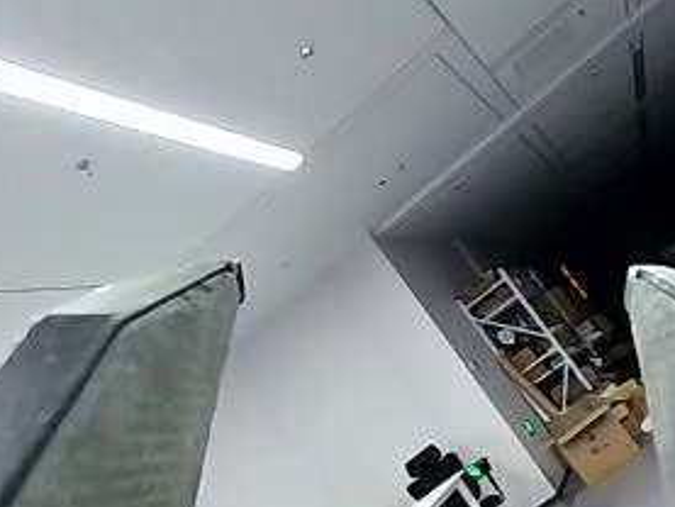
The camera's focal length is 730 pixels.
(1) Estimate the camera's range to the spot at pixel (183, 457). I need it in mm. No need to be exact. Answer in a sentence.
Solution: Along the camera's viewing axis, the spot at pixel (183, 457) is 90 millimeters out.
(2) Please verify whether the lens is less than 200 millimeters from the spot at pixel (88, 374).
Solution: Yes
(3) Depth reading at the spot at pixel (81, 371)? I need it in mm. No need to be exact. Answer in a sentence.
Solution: In this image, the depth of the spot at pixel (81, 371) is roughly 70 millimeters.
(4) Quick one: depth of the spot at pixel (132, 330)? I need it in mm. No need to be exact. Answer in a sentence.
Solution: The spot at pixel (132, 330) appears at a camera distance of 76 millimeters.
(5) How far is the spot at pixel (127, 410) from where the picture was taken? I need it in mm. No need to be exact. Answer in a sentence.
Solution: The distance from the camera to the spot at pixel (127, 410) comes out to 75 millimeters.
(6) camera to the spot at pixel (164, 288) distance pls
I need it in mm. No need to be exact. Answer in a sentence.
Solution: In camera coordinates, the spot at pixel (164, 288) has a depth of 86 millimeters.
